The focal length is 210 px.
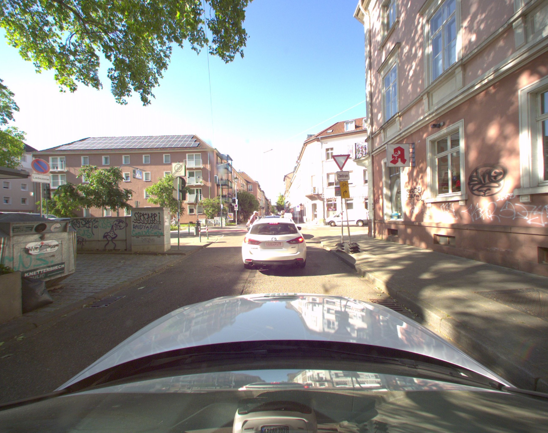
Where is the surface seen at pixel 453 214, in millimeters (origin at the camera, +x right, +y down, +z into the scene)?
(4975, -22, 5818)

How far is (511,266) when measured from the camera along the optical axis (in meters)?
4.30

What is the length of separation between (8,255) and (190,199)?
31.6 metres

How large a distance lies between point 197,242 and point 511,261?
11.9 m

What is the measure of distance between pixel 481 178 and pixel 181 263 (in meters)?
8.89

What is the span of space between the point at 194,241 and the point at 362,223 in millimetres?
17417

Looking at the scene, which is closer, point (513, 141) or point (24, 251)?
point (24, 251)

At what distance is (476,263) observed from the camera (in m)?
4.78

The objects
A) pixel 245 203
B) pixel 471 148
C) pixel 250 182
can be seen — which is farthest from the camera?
pixel 250 182

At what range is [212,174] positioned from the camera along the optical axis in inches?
1307

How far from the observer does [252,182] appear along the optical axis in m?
69.2

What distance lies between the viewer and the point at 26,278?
3.43 meters

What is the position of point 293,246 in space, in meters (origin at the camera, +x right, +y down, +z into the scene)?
(0.40, 0.79, 5.26)

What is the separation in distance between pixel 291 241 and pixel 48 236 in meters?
5.23

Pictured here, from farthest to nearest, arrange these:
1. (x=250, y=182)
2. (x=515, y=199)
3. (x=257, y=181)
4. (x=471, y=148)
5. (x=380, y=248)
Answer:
(x=257, y=181)
(x=250, y=182)
(x=380, y=248)
(x=471, y=148)
(x=515, y=199)

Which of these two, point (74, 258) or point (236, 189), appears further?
point (236, 189)

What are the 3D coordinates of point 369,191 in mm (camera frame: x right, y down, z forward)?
(4835, -1243, 10879)

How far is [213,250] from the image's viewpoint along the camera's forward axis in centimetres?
920

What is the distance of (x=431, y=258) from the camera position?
216 inches

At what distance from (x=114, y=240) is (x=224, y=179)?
3200 cm

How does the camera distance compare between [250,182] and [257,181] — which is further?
[257,181]

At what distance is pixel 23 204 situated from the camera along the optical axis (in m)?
40.6

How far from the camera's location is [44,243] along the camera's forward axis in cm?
417
